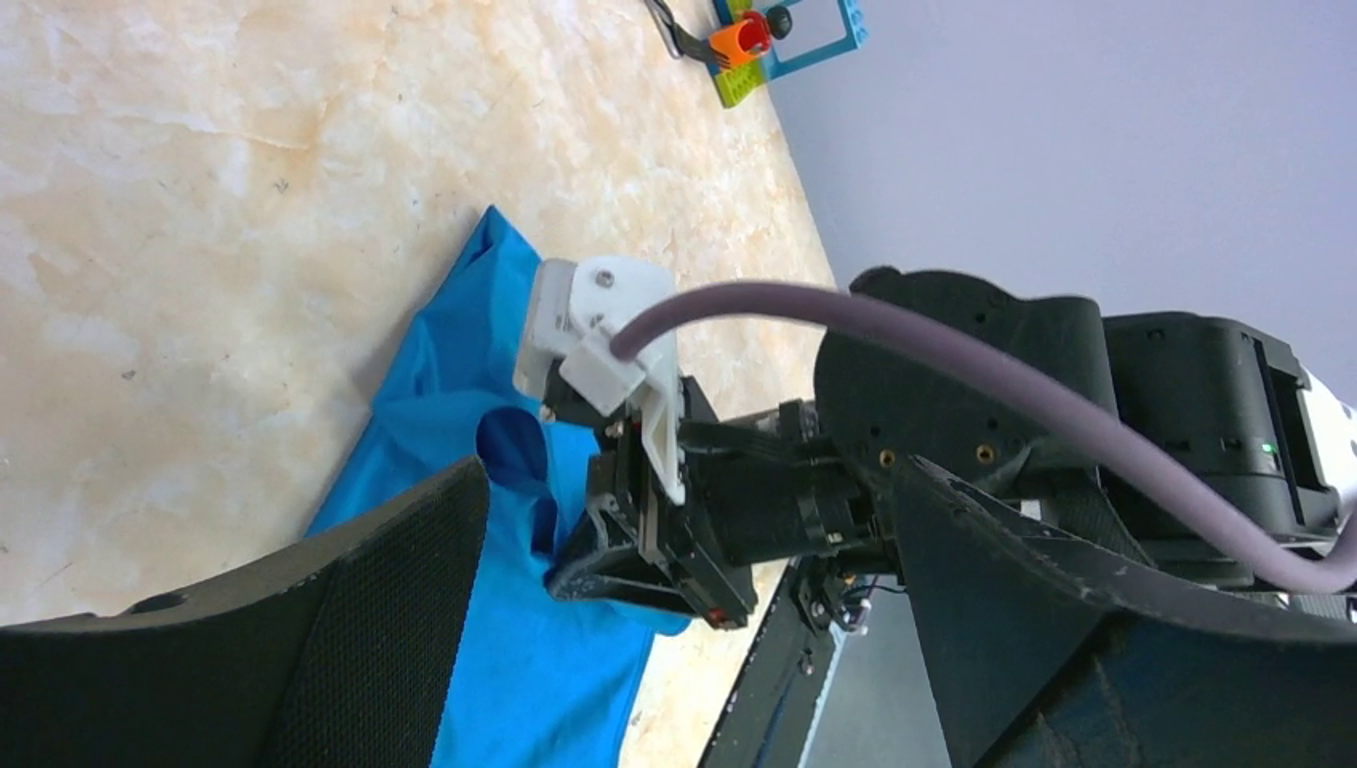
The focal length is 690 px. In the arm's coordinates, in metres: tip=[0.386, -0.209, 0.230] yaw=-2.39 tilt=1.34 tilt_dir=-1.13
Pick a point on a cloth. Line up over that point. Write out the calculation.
Cloth: pixel (552, 655)
Going straight down, the gripper lands at: (259, 533)
Gap right in the picture ≈ 0.165 m
Gap up in the picture ≈ -0.052 m
Picture right, in the arm's axes = (cos(yaw), sin(yaw)) = (cos(-2.39), sin(-2.39)) = (-0.731, -0.683)
Picture up, in the arm's axes = (-sin(yaw), cos(yaw)) = (0.683, -0.731)
Move = gap right × picture right + gap up × picture up = 0.165 × (-0.731, -0.683) + (-0.052) × (0.683, -0.731) = (-0.156, -0.075) m
Goal = tip + move = (0.386, -0.209) + (-0.156, -0.075) = (0.230, -0.284) m
Distance to move = √((-0.156)² + (-0.075)²) = 0.173 m
Lined up before moving (within 0.02 m)? 0.173 ≥ 0.02, so no
